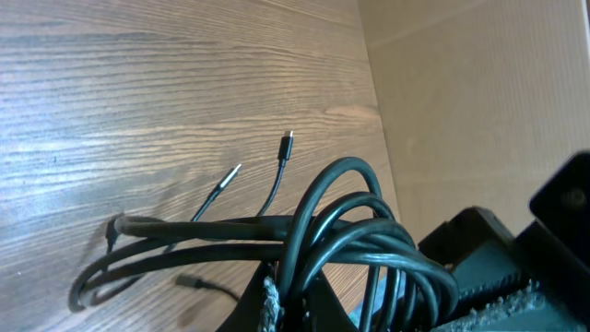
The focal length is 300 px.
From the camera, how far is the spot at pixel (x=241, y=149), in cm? ~46.2 centimeters.
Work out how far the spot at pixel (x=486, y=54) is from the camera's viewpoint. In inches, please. ~25.3 inches.
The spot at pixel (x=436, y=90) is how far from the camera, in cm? ~72.0 centimeters.
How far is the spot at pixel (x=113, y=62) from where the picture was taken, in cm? ~34.2 centimeters.
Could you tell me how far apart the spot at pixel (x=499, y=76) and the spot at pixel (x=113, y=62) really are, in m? ~0.712 meters.
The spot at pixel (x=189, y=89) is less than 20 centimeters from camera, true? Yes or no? No.
